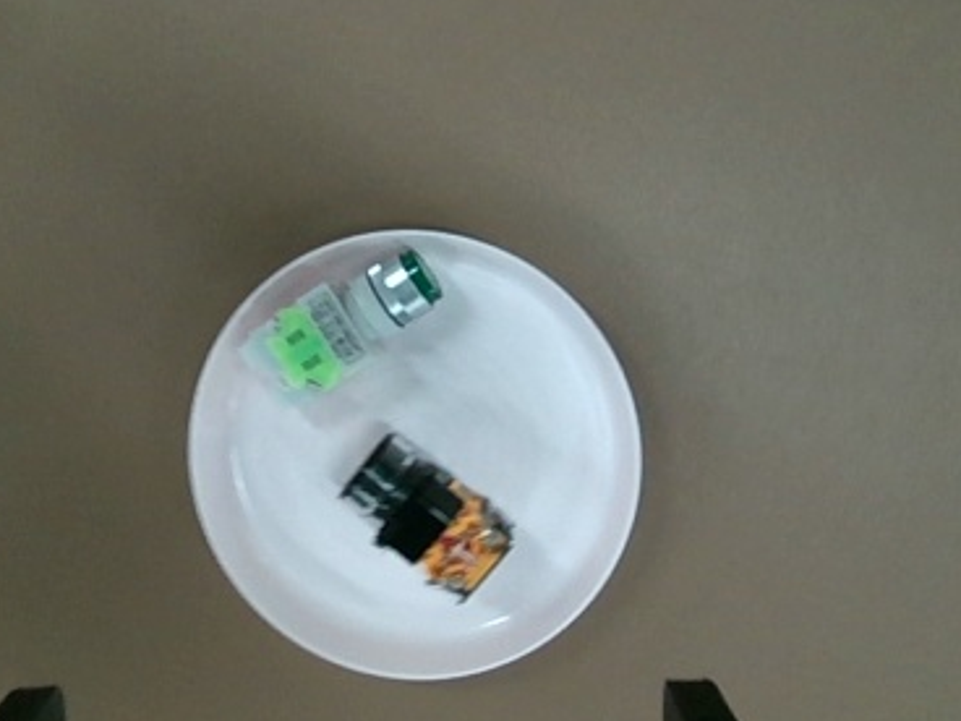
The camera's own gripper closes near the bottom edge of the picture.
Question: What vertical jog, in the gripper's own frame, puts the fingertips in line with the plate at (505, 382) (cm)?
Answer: up by 1.0

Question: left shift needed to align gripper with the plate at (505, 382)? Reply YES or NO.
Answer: NO

